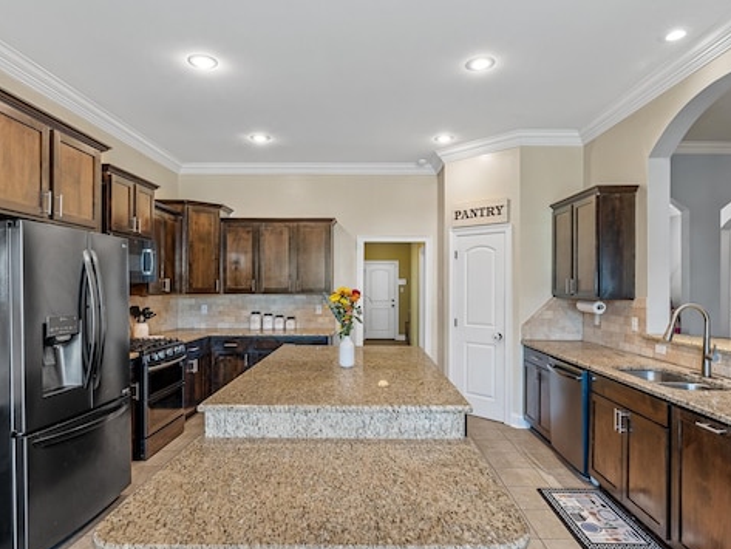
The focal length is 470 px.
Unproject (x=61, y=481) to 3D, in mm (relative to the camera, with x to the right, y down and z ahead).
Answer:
(-1658, 1130, 2529)

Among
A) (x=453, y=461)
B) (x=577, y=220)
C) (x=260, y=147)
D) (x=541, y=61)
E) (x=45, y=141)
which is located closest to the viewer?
(x=453, y=461)

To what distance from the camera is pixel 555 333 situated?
15.2 feet

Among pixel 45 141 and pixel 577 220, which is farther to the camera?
pixel 577 220

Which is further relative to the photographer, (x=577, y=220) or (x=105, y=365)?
(x=577, y=220)

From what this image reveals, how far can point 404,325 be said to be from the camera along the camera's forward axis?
10.6 meters

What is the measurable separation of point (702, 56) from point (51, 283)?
162 inches

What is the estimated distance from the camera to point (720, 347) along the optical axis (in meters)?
2.91

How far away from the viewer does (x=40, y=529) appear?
240 centimetres

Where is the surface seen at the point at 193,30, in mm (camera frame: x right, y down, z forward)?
(-1022, -1455, 2801)

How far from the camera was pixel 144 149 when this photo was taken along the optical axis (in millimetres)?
5024

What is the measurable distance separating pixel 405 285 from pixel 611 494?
7572 mm

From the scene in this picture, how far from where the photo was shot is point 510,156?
4778 millimetres

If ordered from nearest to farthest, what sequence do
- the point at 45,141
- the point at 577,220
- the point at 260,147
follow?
1. the point at 45,141
2. the point at 577,220
3. the point at 260,147

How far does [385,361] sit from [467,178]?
2.81 meters

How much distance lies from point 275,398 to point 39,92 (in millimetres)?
3045

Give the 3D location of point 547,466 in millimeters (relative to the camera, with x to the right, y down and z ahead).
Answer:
(1472, 1547, 3723)

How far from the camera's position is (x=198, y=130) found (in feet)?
15.3

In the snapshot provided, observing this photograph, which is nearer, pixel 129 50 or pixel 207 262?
pixel 129 50

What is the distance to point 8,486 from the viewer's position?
2288 millimetres

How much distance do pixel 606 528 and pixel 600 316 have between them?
1960mm

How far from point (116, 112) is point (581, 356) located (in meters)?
4.44

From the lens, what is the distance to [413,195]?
6.00 meters
